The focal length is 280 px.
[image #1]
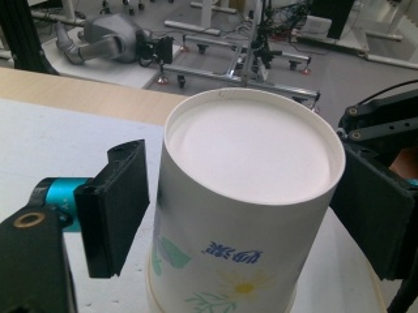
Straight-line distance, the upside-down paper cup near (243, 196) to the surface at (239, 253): 1.5 centimeters.
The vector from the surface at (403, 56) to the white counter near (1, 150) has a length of 299.7 centimeters.
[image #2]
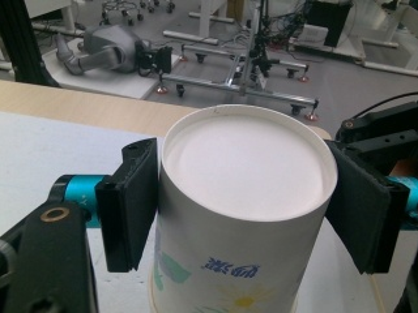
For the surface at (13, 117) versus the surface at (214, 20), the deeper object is the surface at (214, 20).
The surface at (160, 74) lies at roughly 174.8 centimeters from the camera.
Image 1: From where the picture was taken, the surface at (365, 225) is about 8.4 centimeters away.
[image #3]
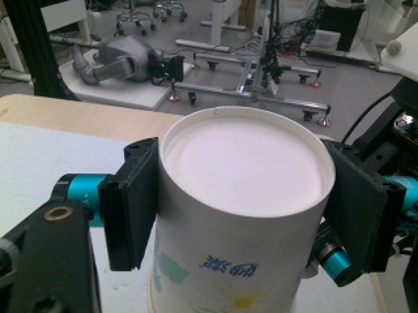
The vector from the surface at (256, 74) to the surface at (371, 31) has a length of 233.9 centimeters.
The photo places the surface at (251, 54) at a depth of 240.5 centimeters.
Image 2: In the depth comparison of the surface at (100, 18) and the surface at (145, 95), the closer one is the surface at (145, 95).
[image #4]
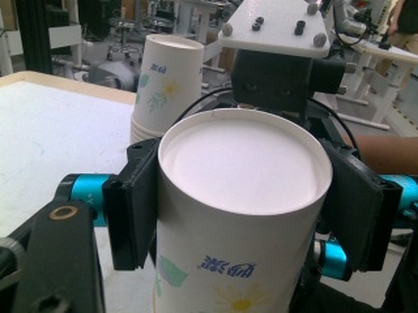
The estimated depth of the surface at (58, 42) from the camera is 221.2 centimeters.
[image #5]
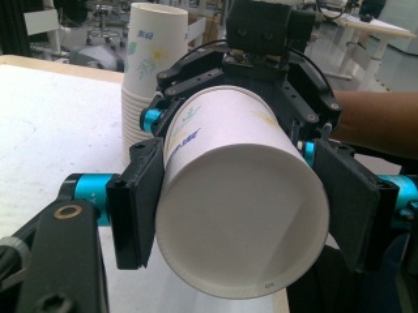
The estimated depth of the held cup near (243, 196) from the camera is 8.2 centimeters.
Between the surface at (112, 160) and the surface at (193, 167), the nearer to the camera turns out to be the surface at (193, 167).
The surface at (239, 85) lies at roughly 20.9 centimeters from the camera.
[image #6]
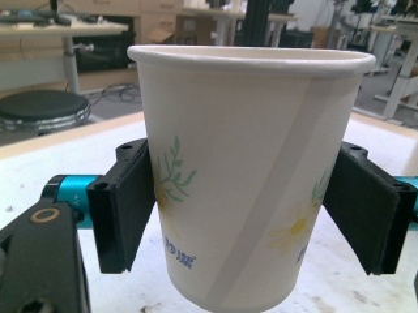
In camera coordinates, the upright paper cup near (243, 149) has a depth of 6.8 centimeters.
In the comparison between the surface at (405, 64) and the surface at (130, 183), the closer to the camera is the surface at (130, 183).
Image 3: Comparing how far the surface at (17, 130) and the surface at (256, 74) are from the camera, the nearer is the surface at (17, 130).
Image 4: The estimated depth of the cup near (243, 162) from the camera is 8.4 centimeters.
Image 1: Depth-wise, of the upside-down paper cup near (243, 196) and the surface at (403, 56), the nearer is the upside-down paper cup near (243, 196).
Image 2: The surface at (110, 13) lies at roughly 265.7 centimeters from the camera.
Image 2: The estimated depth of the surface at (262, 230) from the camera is 6.4 centimeters.
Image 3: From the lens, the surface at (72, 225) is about 6.5 centimeters away.
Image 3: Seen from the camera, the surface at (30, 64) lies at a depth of 109.3 centimeters.
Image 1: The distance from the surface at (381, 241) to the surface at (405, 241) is 0.7 centimeters.
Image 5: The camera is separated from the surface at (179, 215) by 8.3 centimeters.
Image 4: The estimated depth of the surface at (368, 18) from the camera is 245.7 centimeters.
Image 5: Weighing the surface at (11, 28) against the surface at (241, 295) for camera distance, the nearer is the surface at (241, 295).
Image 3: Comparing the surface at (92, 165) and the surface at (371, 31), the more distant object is the surface at (371, 31).
